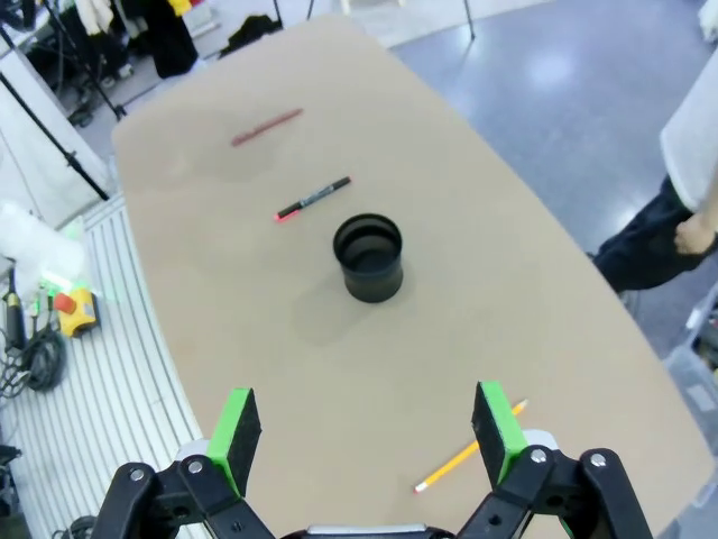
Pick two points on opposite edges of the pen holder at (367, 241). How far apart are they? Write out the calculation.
True span ~ 11.8 cm
Edge pixels: (367, 213), (367, 302)
Span in the image = 302 - 213 = 89 px
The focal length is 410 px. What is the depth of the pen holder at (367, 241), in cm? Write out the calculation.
Depth = focal length * true span / span in the image = 410 * 11.8 / 89 = 54.4 cm
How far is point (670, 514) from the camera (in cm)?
38.2
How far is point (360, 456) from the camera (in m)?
0.479
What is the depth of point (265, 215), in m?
0.628
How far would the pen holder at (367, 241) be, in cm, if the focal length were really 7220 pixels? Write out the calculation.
Depth = focal length * true span / span in the image = 7220 * 11.8 / 89 = 957.3 cm
